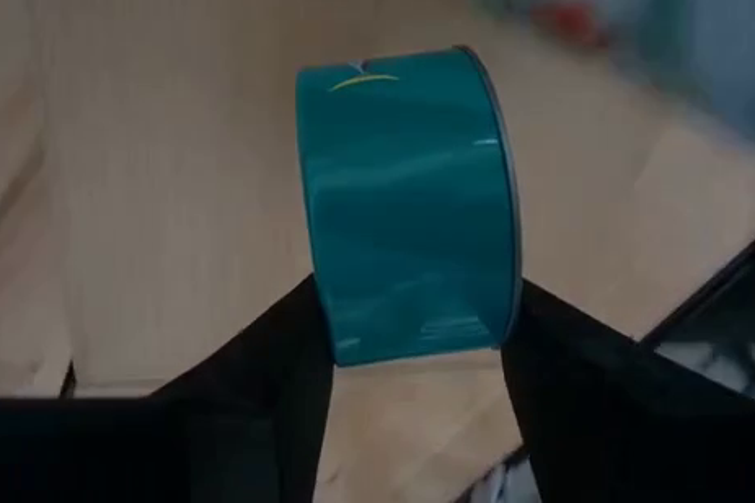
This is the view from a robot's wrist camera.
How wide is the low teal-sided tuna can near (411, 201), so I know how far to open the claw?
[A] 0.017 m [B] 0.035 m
[B] 0.035 m

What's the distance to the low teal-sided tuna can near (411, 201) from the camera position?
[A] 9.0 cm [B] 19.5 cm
[A] 9.0 cm

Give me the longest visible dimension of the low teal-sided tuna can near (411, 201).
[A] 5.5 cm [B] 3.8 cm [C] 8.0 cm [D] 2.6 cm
[A] 5.5 cm

